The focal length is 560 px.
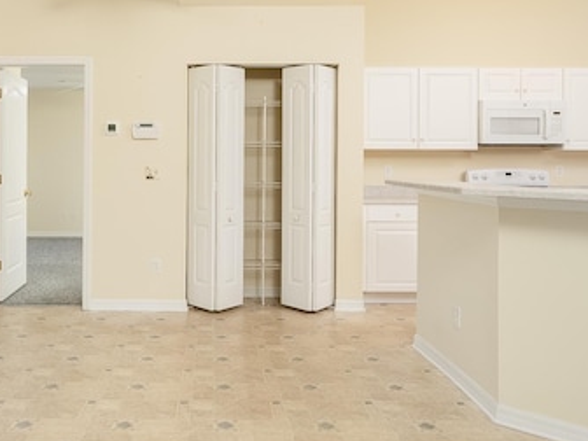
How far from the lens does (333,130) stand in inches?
199

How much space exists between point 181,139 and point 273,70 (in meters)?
1.17

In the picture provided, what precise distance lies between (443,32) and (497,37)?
0.54 m

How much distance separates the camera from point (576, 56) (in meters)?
6.02

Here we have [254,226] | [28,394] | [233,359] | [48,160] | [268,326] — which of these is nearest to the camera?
[28,394]

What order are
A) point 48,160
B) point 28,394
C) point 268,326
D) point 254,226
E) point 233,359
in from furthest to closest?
point 48,160, point 254,226, point 268,326, point 233,359, point 28,394

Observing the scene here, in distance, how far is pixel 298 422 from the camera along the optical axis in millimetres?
2918

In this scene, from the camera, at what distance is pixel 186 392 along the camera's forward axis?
10.5 feet

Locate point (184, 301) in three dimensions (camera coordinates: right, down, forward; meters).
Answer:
(-0.98, 0.71, 4.96)

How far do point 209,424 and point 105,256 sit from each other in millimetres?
2455

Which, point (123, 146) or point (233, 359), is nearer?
point (233, 359)

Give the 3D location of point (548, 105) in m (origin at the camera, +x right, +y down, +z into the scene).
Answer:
(2.35, -1.09, 5.63)

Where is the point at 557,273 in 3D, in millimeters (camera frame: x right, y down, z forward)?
(1213, 239, 2893)

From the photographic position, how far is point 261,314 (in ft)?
16.3

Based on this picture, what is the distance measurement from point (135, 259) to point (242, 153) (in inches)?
52.7

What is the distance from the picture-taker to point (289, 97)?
16.3 ft

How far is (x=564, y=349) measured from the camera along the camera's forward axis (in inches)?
114

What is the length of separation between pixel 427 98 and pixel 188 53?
231 centimetres

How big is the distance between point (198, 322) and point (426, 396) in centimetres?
197

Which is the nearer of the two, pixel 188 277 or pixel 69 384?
pixel 69 384

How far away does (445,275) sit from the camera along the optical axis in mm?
3695

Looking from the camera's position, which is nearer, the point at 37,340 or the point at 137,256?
the point at 37,340

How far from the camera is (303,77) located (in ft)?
16.0
